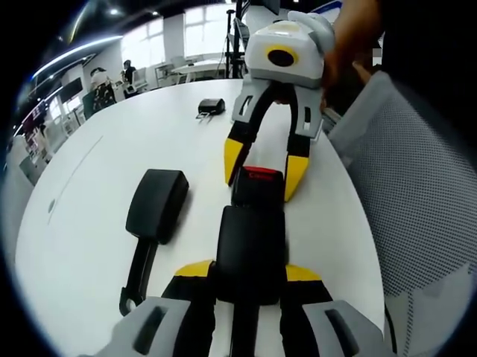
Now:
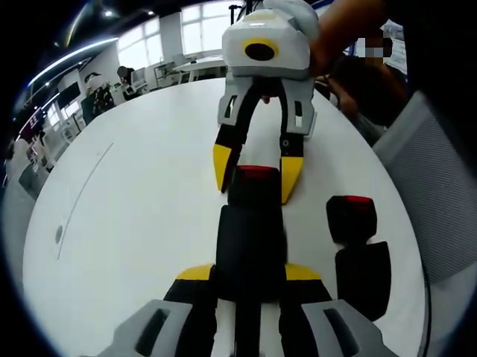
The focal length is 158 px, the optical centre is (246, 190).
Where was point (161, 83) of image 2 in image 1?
[161, 84]
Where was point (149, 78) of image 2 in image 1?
[150, 78]
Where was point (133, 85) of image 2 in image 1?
[133, 84]
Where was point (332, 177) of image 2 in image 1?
[260, 156]
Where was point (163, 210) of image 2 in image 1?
[122, 179]
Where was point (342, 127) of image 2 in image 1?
hidden
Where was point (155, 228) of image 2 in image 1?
[114, 192]
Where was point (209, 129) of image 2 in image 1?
[172, 123]
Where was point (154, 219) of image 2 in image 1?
[115, 185]
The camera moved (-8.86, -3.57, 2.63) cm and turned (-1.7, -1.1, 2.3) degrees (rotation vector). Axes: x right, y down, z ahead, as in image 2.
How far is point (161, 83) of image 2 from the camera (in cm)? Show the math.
Match in image 1: (161, 84)
Lens distortion: too large to triangulate
Estimated depth ≈ 286.3 cm
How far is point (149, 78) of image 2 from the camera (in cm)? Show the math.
Match in image 1: (150, 78)
Lens distortion: too large to triangulate
Estimated depth ≈ 265.1 cm
